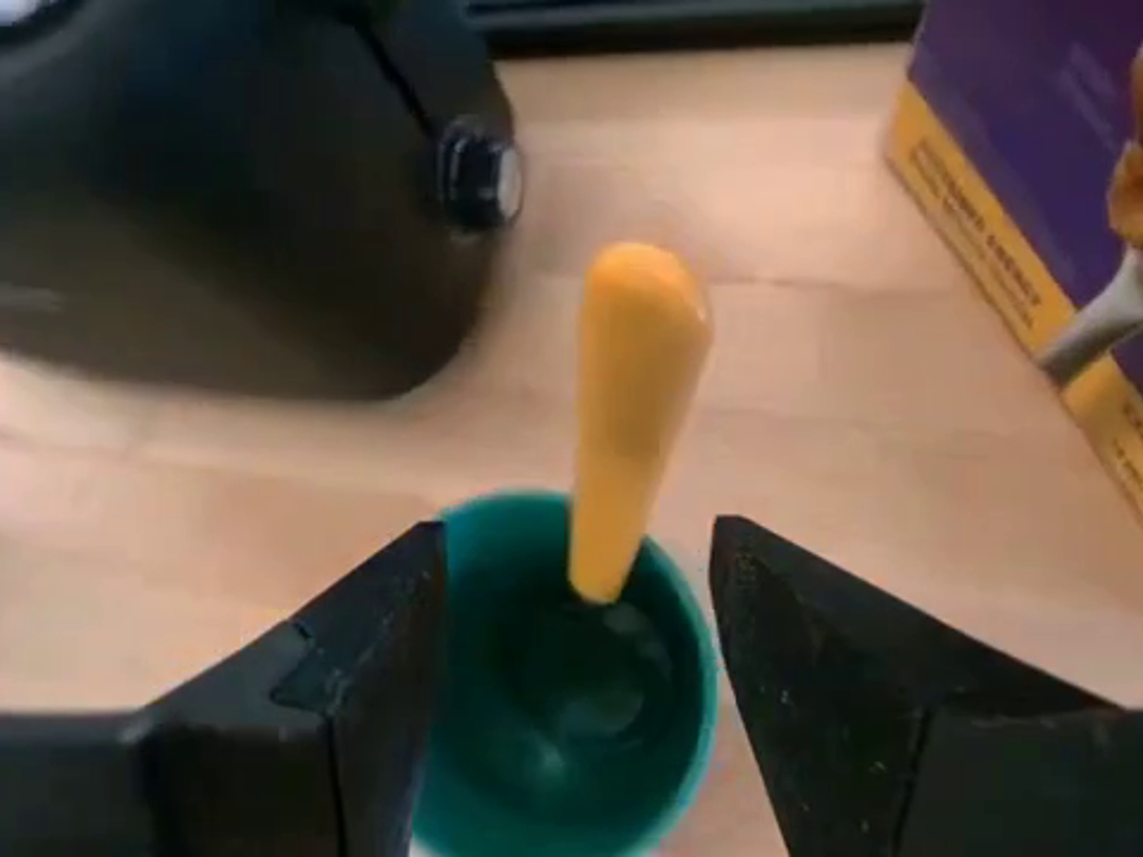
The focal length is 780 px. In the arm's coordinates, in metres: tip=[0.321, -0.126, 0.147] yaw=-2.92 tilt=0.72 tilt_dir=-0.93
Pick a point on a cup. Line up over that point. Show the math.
Cup: pixel (560, 691)
Going straight down, the gripper lands at: (653, 592)
Offset right in the image ~ -0.036 m
Offset up in the image ~ -0.024 m
Image right, in the arm's axes = (cos(yaw), sin(yaw)) = (cos(-2.92), sin(-2.92)) = (-0.976, -0.220)
Image up, in the arm's axes = (-sin(yaw), cos(yaw)) = (0.220, -0.976)
Move = offset right * image right + offset up * image up = -0.036 * (-0.976, -0.220) + (-0.024) * (0.220, -0.976) = (0.030, 0.031) m
Goal = tip + move = (0.321, -0.126) + (0.030, 0.031) = (0.351, -0.095) m
Length of the move = sqrt(0.030**2 + 0.031**2) = 0.043 m
Lined up before moving (within 0.02 m)? 0.043 >= 0.02, so no
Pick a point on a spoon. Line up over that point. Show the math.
Spoon: pixel (625, 408)
Going straight down, the gripper lands at: (653, 592)
Offset right in the image ~ 0.007 m (measured in the arm's xy plane; from this camera angle, the point appears left of the landing spot)
Offset up in the image ~ 0.022 m
Image right, in the arm's axes = (cos(yaw), sin(yaw)) = (cos(-2.92), sin(-2.92)) = (-0.976, -0.220)
Image up, in the arm's axes = (-sin(yaw), cos(yaw)) = (0.220, -0.976)
Move = offset right * image right + offset up * image up = 0.007 * (-0.976, -0.220) + 0.022 * (0.220, -0.976) = (-0.002, -0.023) m
Goal = tip + move = (0.321, -0.126) + (-0.002, -0.023) = (0.319, -0.149) m
Length of the move = sqrt((-0.002)**2 + (-0.023)**2) = 0.023 m
Lined up before moving (within 0.02 m)? 0.023 >= 0.02, so no
